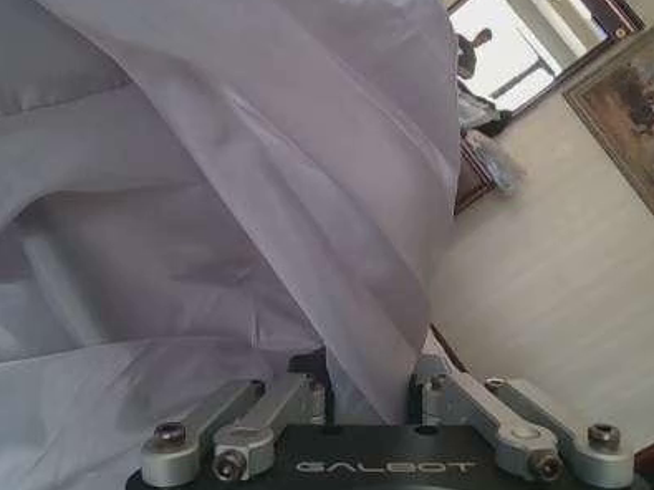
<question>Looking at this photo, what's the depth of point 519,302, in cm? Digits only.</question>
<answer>358.5</answer>
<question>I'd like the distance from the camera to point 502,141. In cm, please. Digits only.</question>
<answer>351.3</answer>
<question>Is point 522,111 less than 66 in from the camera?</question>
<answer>No</answer>
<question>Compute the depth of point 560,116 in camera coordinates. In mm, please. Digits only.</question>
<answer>3407</answer>
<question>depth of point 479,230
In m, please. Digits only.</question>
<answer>3.608</answer>
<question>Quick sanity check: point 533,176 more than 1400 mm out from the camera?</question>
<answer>Yes</answer>
